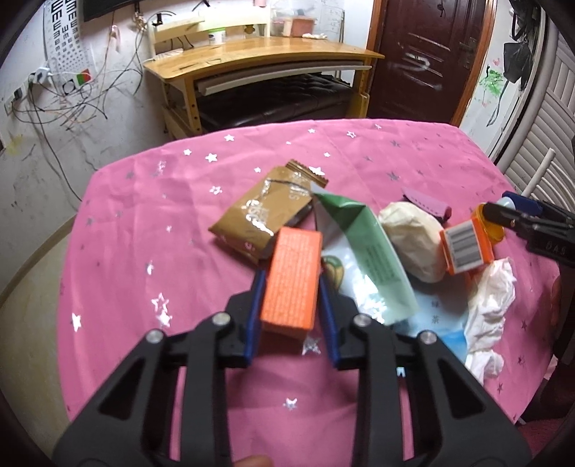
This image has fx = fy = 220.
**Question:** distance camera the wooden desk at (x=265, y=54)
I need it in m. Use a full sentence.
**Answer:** Seen from the camera, the wooden desk at (x=265, y=54) lies at a depth of 0.589 metres.

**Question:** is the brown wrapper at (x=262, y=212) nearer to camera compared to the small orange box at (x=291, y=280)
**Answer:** no

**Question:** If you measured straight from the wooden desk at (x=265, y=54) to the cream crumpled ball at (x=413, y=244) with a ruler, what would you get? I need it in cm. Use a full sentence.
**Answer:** The segment joining the wooden desk at (x=265, y=54) and the cream crumpled ball at (x=413, y=244) has a length of 78.6 centimetres.

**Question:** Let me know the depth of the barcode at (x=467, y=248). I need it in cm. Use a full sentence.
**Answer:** The barcode at (x=467, y=248) lies at roughly 8.1 centimetres from the camera.

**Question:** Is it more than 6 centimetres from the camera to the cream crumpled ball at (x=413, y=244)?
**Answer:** yes

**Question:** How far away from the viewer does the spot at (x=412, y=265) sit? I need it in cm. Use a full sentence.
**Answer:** The camera sees the spot at (x=412, y=265) at a depth of 11.5 centimetres.

